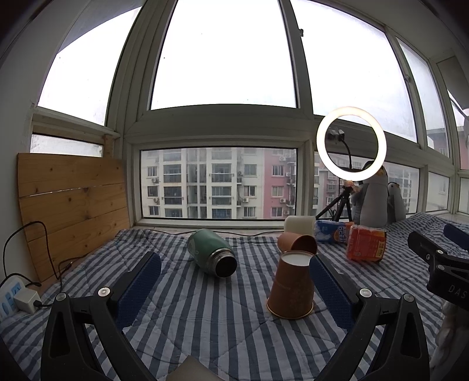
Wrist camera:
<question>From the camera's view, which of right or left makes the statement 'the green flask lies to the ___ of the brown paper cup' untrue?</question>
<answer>Right.</answer>
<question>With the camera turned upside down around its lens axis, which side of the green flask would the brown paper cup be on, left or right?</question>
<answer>Left.</answer>
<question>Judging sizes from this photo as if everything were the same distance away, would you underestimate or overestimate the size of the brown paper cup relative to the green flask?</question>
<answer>Overestimate.</answer>
